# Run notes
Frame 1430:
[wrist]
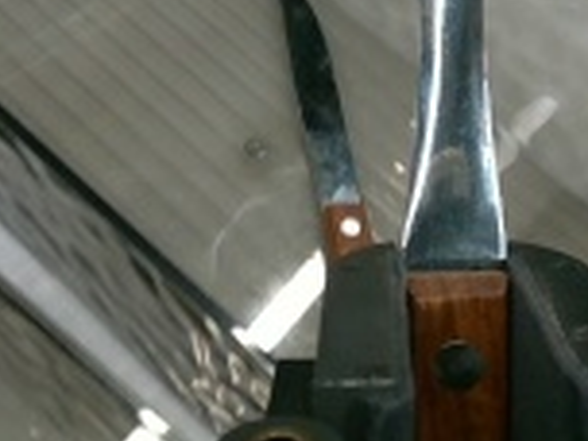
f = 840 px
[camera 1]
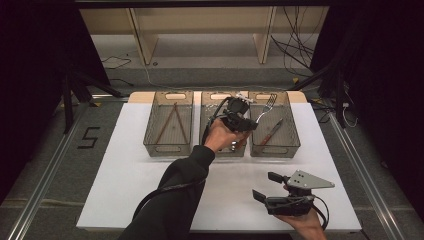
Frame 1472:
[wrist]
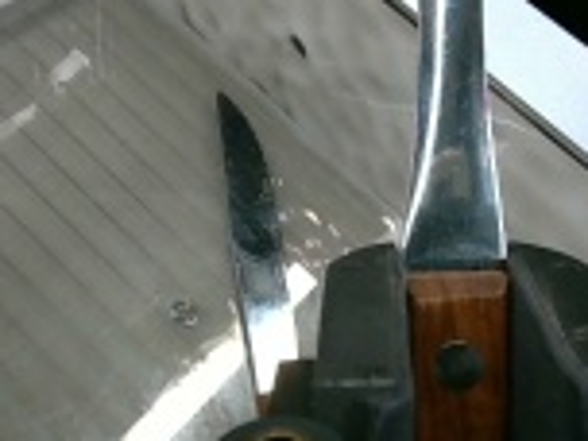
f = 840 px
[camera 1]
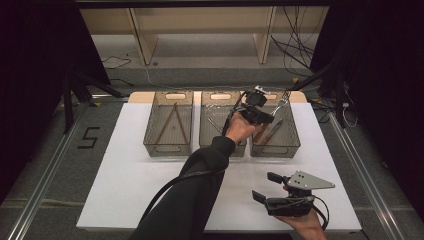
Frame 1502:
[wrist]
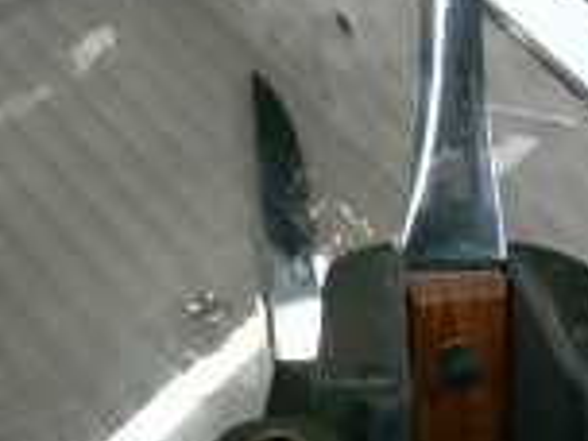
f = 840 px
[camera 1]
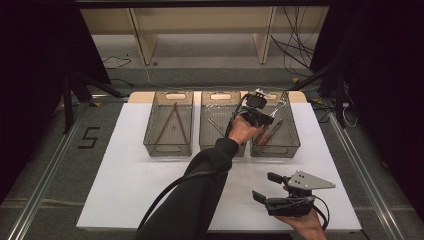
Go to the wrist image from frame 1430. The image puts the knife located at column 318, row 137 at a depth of 289 mm.
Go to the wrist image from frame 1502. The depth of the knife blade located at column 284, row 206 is 246 mm.
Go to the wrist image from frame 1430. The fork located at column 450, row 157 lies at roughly 91 mm from the camera.
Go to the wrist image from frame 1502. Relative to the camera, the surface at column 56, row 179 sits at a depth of 239 mm.
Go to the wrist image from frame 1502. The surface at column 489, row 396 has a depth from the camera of 87 mm.
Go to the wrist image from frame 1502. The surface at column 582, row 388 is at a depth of 69 mm.
